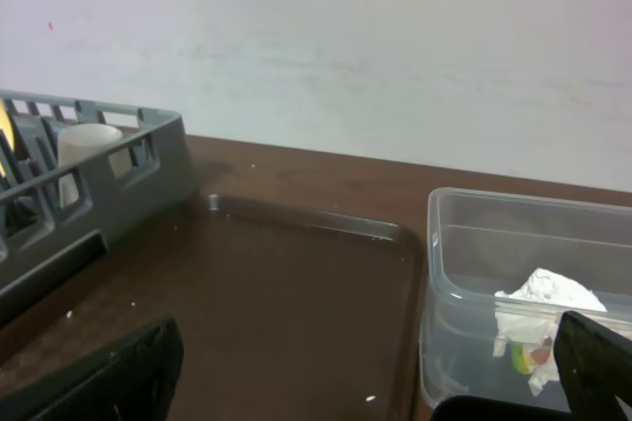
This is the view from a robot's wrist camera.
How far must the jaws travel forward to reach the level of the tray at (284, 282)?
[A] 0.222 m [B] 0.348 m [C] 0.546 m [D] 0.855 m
A
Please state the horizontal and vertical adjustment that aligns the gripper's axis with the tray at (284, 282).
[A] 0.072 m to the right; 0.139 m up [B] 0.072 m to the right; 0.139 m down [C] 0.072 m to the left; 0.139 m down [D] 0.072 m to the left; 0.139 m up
C
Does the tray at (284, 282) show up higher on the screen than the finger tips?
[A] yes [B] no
A
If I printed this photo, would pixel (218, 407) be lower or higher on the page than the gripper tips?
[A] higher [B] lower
B
